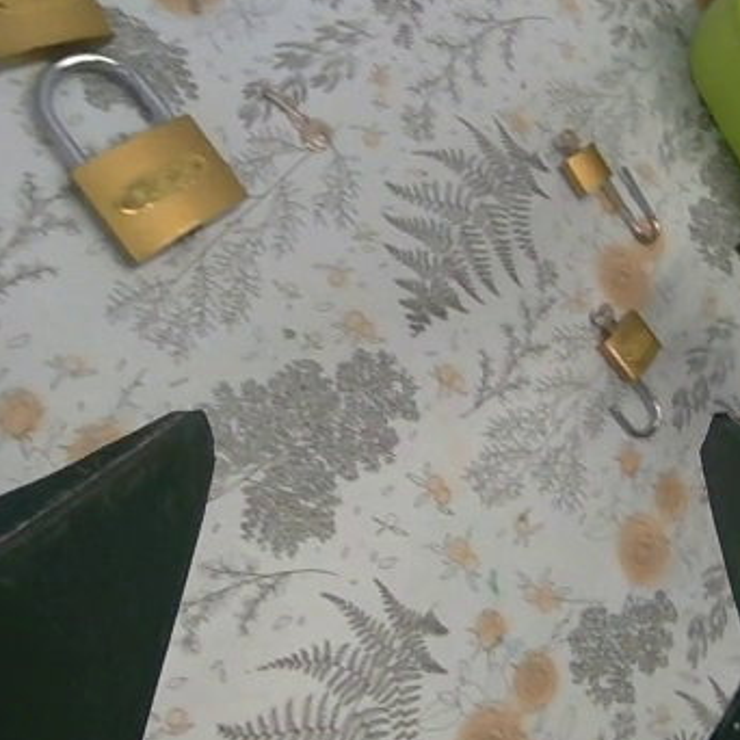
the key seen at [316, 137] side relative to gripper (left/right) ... Left
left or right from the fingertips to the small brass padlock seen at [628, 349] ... Right
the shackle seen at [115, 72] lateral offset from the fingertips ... Left 16.9 centimetres
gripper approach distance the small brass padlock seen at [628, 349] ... 24.8 centimetres
